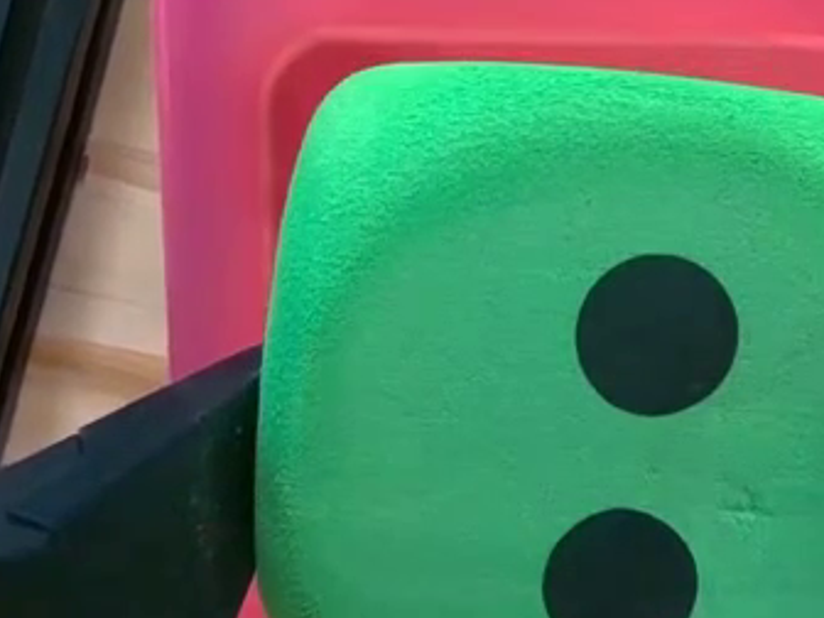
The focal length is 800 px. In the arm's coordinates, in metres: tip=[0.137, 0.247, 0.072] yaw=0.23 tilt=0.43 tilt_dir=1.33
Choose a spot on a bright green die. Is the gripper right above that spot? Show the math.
Bright green die: pixel (604, 391)
Going straight down, the gripper lands at: (597, 364)
Error right in the image ~ -0.007 m
Error up in the image ~ 0.002 m
Image right, in the arm's axes = (cos(yaw), sin(yaw)) = (cos(0.23), sin(0.23)) = (0.974, 0.228)
Image up, in the arm's axes = (-sin(yaw), cos(yaw)) = (-0.228, 0.974)
Move = error right * image right + error up * image up = -0.007 * (0.974, 0.228) + 0.002 * (-0.228, 0.974) = (-0.007, 0.000) m
New position = tip + move = (0.137, 0.247) + (-0.007, 0.000) = (0.130, 0.247) m
Length of the move = sqrt((-0.007)**2 + 0.000**2) = 0.007 m
Lined up (within 0.02 m)? 0.007 < 0.02, so yes
